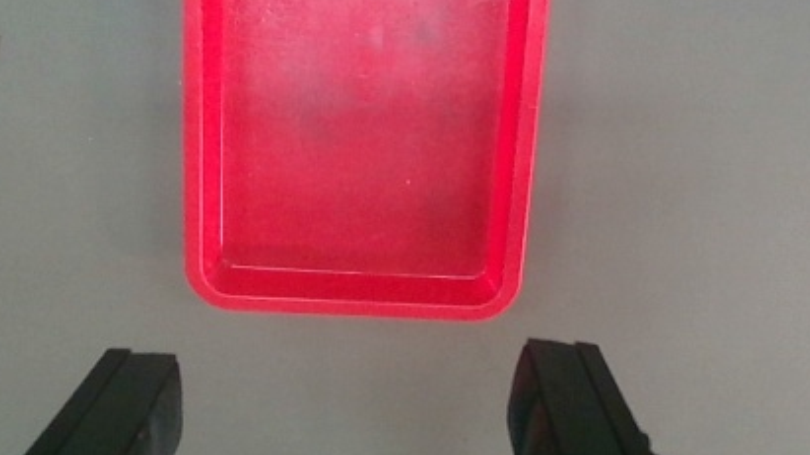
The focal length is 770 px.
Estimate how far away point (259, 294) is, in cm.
59.9
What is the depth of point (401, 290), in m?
0.61
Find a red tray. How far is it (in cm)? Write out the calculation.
Position in the image: (365, 97)
Endpoints: (183, 89), (538, 107)
Apparent span = sqrt((538 - 183)^2 + (107 - 89)^2) = 355 px
Real span ≈ 26.5 cm
Distance = focal length * real span / apparent span = 770 * 26.5 / 355 = 57.5 cm
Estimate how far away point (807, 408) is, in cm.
66.2
